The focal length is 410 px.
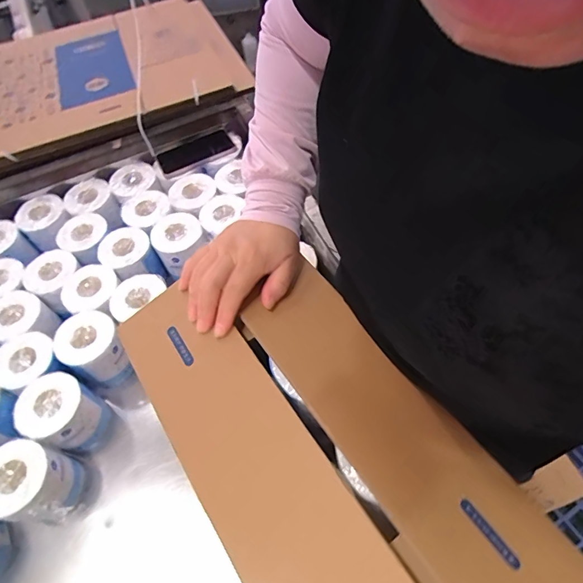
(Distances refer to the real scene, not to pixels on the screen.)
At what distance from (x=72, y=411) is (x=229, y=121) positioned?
0.692m

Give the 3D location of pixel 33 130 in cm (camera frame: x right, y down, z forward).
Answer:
(-56.7, -35.3, 90.3)

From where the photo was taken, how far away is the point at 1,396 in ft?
2.082

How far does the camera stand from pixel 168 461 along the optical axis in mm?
679

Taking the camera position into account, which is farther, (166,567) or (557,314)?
(166,567)

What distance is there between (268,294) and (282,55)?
247mm

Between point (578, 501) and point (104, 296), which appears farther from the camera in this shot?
point (578, 501)

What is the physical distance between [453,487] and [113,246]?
28.00 inches

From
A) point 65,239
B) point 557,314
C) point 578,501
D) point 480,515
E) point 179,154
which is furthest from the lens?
point 578,501

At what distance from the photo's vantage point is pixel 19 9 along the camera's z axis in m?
2.050

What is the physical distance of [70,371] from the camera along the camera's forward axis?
0.665 m

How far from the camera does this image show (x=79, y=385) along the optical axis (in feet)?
2.084

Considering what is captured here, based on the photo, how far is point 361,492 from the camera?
320mm

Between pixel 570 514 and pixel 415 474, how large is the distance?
1.138m

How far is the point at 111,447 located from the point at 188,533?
0.604 ft

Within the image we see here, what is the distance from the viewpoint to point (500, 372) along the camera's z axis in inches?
7.92

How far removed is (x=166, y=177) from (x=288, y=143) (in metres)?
0.562

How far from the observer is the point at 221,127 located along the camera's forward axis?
3.138ft

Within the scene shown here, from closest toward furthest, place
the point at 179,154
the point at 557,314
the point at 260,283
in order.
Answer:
the point at 557,314, the point at 260,283, the point at 179,154

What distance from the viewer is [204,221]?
0.809 meters

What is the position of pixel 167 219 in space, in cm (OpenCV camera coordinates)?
(-24.5, -14.3, 81.6)

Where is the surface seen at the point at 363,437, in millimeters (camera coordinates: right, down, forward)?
(57, 115, 323)

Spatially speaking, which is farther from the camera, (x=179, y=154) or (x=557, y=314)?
(x=179, y=154)
